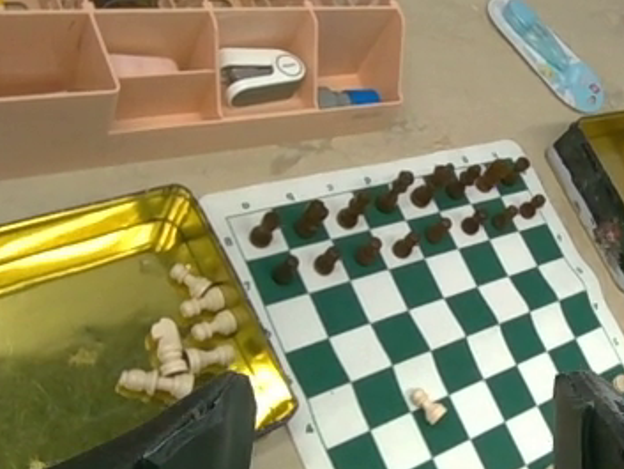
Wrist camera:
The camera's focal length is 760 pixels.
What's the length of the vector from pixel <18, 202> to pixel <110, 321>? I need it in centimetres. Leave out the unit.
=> 10.0
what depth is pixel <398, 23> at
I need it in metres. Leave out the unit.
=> 0.631
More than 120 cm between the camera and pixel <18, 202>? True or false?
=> False.
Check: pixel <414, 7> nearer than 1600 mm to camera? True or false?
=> True.
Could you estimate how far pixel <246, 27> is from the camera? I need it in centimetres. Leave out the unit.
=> 58.4
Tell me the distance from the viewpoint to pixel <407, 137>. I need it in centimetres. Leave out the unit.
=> 68.7
